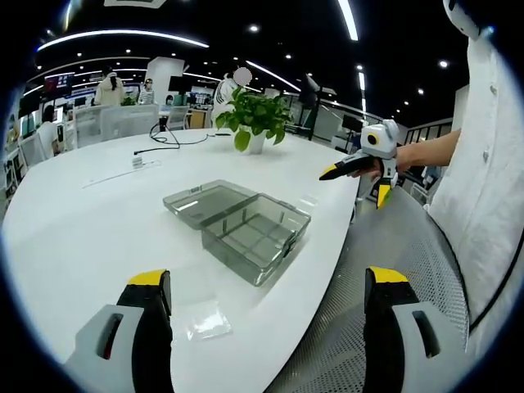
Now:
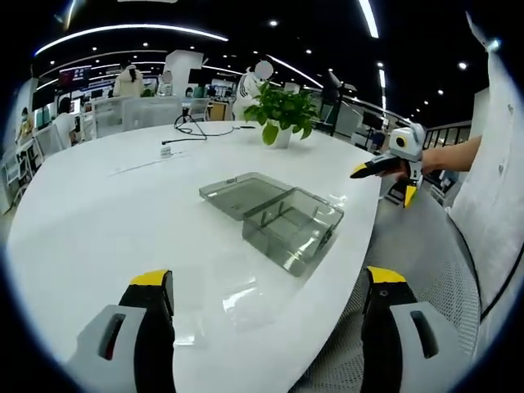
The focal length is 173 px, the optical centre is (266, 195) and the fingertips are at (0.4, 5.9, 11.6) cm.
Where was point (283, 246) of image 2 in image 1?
[243, 255]
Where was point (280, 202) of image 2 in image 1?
[243, 209]
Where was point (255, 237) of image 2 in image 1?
[214, 246]
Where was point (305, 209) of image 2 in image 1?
[271, 215]
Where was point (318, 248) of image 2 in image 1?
[281, 256]
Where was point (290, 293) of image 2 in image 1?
[250, 304]
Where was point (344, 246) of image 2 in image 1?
[313, 252]
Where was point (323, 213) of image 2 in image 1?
[290, 218]
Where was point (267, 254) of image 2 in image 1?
[226, 263]
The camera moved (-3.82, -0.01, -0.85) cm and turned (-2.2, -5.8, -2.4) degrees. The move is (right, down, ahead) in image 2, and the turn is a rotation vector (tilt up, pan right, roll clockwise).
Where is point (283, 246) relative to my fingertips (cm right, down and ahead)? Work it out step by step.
In image 1: (243, 255)
Lens distortion: too large to triangulate
Estimated depth ≈ 21.3 cm
Right of the camera ≈ 2.2 cm
Down from the camera ≈ 6.4 cm
Offset = (right, down, depth) − fingertips = (2.2, 6.4, 21.3) − (0.4, 5.9, 11.6) = (1.8, 0.5, 9.7) cm
Between the fingers? no
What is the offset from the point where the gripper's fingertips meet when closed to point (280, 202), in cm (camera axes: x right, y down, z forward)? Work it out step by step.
In image 1: (243, 209)
Lens distortion: small
Corrected for the turn = (243, 209) rotated by (2.2, 5.8, 2.4) degrees = (260, 202)
Disparity in x = 260 − 280 = -20 px
Pixels from centre = 260 − 266 = -6 px
Depth = (focal length × move right − pixels from centre × move ahead) ÷ disparity = (173 × (-3.82) − (-6) × (-0.85)) ÷ (-20) = (-660.86 − 5.1) ÷ (-20) = -665.96 ÷ (-20) = 33.3 cm
Right of the camera = (x − centre x) × depth ÷ focal length = (280 − 266) × 33.3 ÷ 173 = 2.7 cm
Down from the camera = (y − centre y) × depth ÷ focal length = (202 − 195) × 33.3 ÷ 173 = 1.3 cm
Offset = (right, down, depth) − fingertips = (2.7, 1.3, 33.3) − (0.4, 5.9, 11.6) = (2.3, -4.6, 21.7) cm
Between the fingers? no
